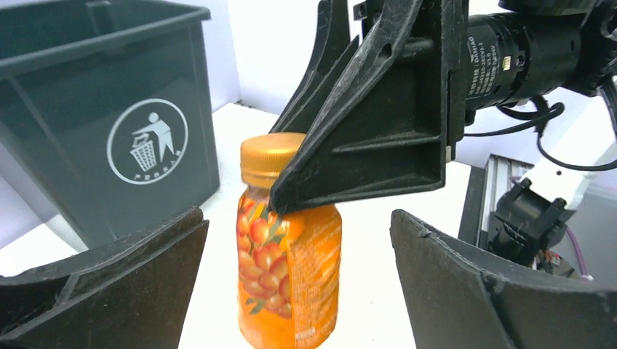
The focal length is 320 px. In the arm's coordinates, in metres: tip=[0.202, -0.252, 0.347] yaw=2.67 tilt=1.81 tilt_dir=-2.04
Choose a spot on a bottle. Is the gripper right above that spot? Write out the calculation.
Bottle: pixel (289, 243)
Spot straight below the gripper: (295, 214)
Gap right in the picture ~ -0.003 m
Gap up in the picture ~ -0.013 m
Picture right, in the arm's axes = (cos(yaw), sin(yaw)) = (cos(2.67), sin(2.67)) = (-0.891, 0.454)
Picture up, in the arm's axes = (-sin(yaw), cos(yaw)) = (-0.454, -0.891)
Move = gap right * picture right + gap up * picture up = -0.003 * (-0.891, 0.454) + (-0.013) * (-0.454, -0.891) = (0.009, 0.010) m
Goal = tip + move = (0.202, -0.252) + (0.009, 0.010) = (0.211, -0.242) m
Distance to move = sqrt(0.009**2 + 0.010**2) = 0.013 m
Lined up (within 0.02 m)? 0.013 < 0.02, so yes
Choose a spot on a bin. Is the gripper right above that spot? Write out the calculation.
Bin: pixel (108, 134)
Spot straight below the gripper: (295, 214)
Gap right in the picture ~ -0.246 m
Gap up in the picture ~ 0.232 m
Picture right, in the arm's axes = (cos(yaw), sin(yaw)) = (cos(2.67), sin(2.67)) = (-0.891, 0.454)
Picture up, in the arm's axes = (-sin(yaw), cos(yaw)) = (-0.454, -0.891)
Move = gap right * picture right + gap up * picture up = -0.246 * (-0.891, 0.454) + 0.232 * (-0.454, -0.891) = (0.114, -0.318) m
Goal = tip + move = (0.202, -0.252) + (0.114, -0.318) = (0.316, -0.570) m
Distance to move = sqrt(0.114**2 + (-0.318)**2) = 0.338 m
Lined up (within 0.02 m)? 0.338 >= 0.02, so no
